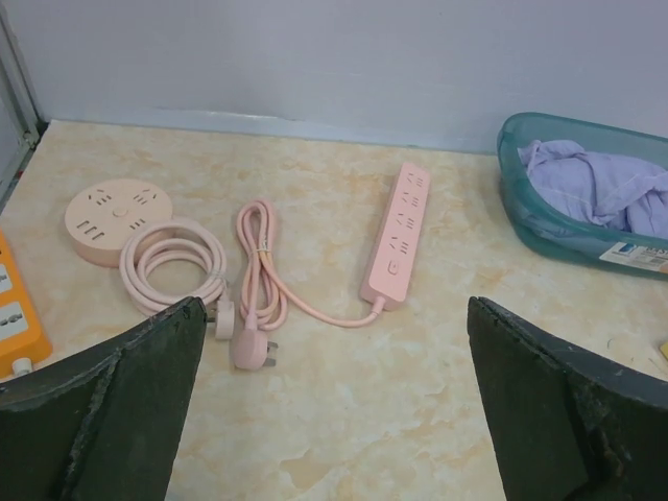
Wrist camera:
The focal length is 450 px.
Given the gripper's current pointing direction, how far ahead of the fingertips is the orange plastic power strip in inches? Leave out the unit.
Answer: 4.1
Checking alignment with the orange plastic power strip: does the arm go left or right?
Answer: left
